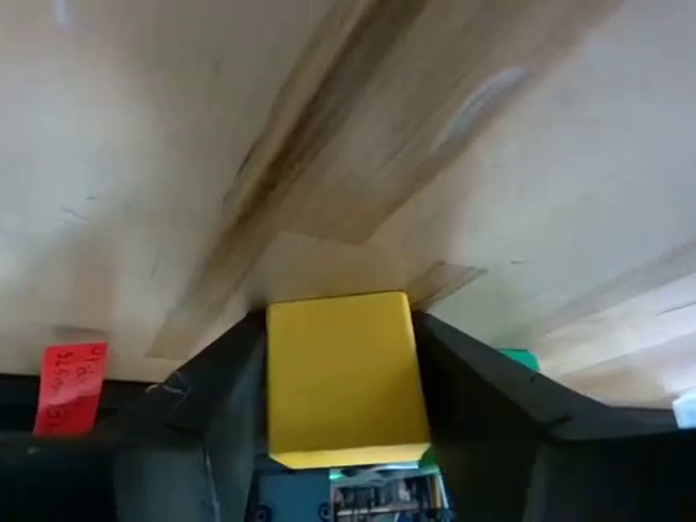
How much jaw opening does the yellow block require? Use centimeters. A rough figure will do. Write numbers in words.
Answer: three centimetres
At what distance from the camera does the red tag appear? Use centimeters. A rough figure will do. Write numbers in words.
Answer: twelve centimetres
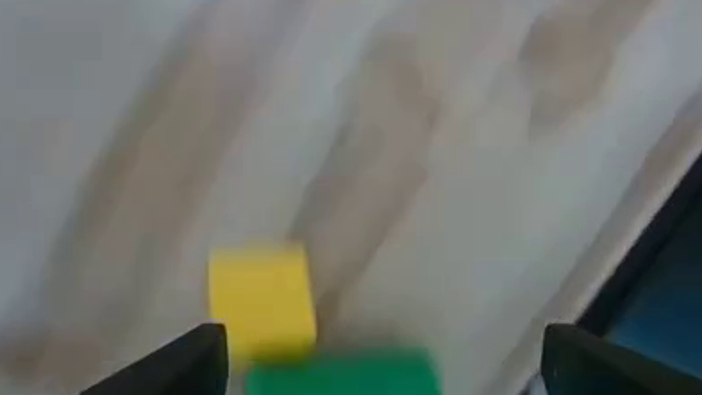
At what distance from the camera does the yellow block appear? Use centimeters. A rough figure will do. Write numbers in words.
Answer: eighteen centimetres
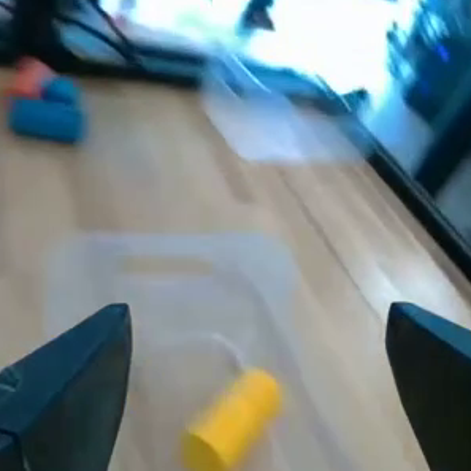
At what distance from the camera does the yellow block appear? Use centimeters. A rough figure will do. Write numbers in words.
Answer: twenty-seven centimetres
